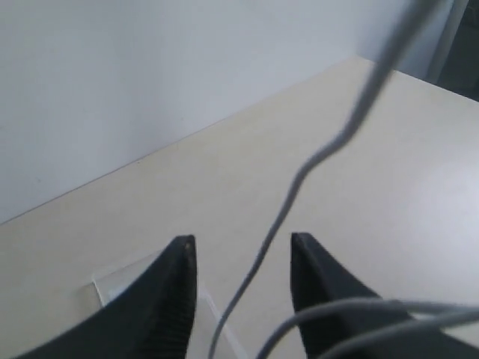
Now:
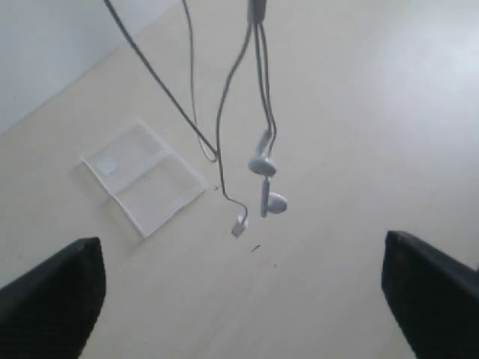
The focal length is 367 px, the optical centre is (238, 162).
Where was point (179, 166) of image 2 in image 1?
[211, 320]
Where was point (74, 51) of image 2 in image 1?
[120, 141]
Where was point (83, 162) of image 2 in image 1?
[92, 283]
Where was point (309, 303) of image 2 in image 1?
out of view
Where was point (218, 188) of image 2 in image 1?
out of view
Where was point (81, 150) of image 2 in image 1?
[95, 265]
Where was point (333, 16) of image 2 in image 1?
[411, 162]
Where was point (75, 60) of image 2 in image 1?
[118, 151]
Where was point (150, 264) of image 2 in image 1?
out of view
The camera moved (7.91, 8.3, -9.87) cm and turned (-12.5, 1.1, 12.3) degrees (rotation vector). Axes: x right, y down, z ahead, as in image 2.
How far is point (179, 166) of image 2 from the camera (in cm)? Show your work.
Match in image 1: (211, 320)
Lens distortion: small
Without the rotation = (211, 320) rotated by (12.5, -1.1, -12.3) degrees = (230, 235)
Disparity in y = 235 - 166 = 69 px
Pixels from centre = 235 - 162 = 73 px
Depth = (focal length * move down - pixels from centre * move ahead) / disparity = (367 * 8.3 - 73 * (-9.87)) / 69 = (3046.1 - (-720.51)) / 69 = 3766.61 / 69 = 54.6 cm
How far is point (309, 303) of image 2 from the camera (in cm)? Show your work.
Match in image 1: out of view, so can't triangulate
Depth by eye ≈ 41.7 cm
